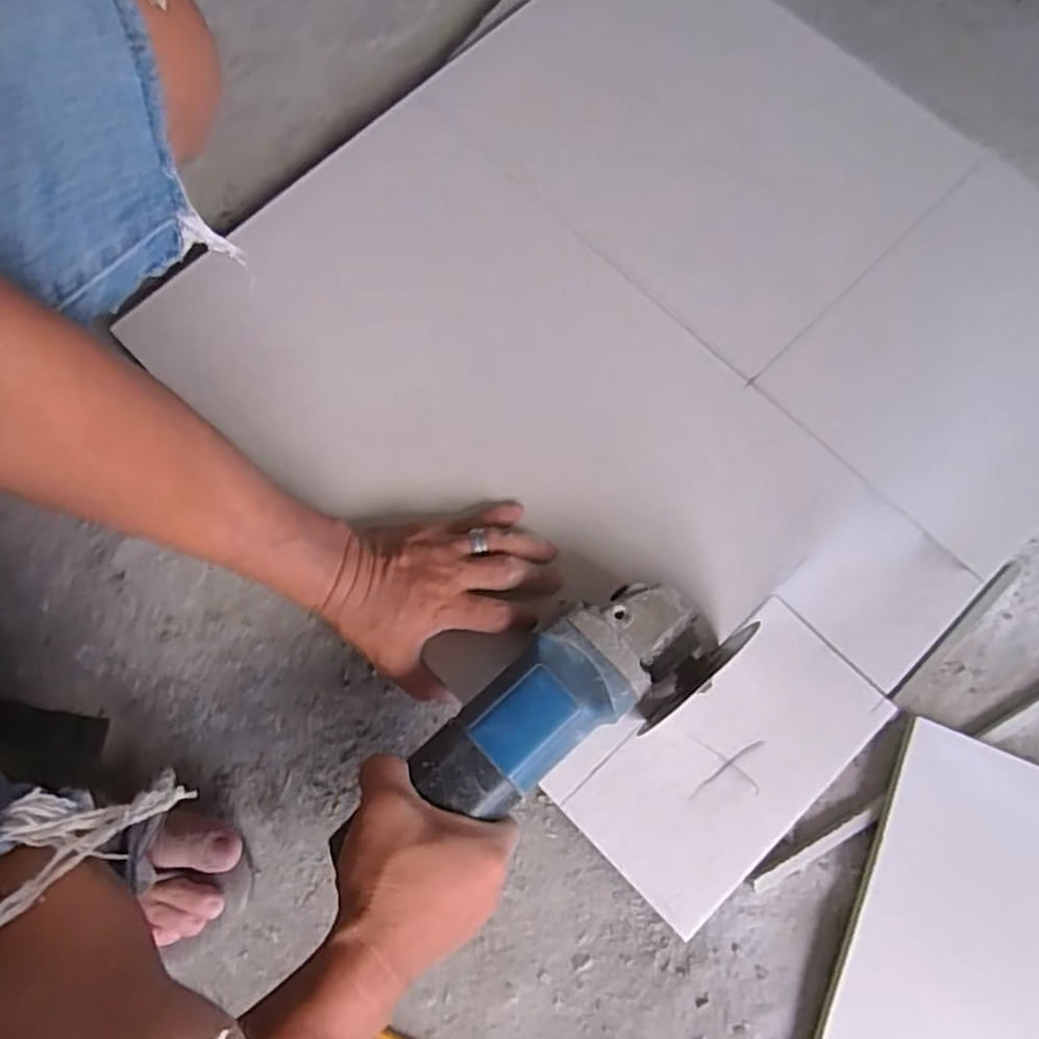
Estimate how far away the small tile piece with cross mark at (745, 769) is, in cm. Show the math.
Opposite edges: (618, 873), (839, 654)
Actual size ≈ 20.5 cm
Apparent size = √((839 − 618)² + (873 − 654)²) = 311 px
Focal length ≈ 720 px
Distance from the camera = focal length × actual size / apparent size = 720 × 20.5 / 311 = 47.5 cm
